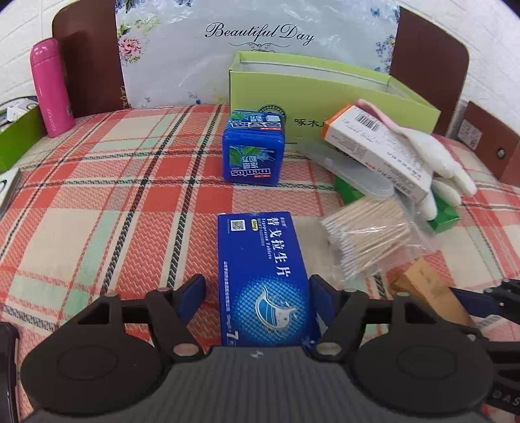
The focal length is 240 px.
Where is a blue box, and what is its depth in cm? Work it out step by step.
Pixel: (264, 293)
Edges: (219, 281), (307, 278)
Apparent size = √((307 − 219)² + (281 − 278)²) = 88 px
Physical size ≈ 5.1 cm
Depth = focal length × physical size ÷ apparent size = 240 × 5.1 ÷ 88 = 13.9 cm
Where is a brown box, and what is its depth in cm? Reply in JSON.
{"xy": [419, 281], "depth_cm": 13.9}
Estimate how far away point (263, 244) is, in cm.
15.3
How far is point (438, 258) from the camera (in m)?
0.182
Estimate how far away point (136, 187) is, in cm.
21.7
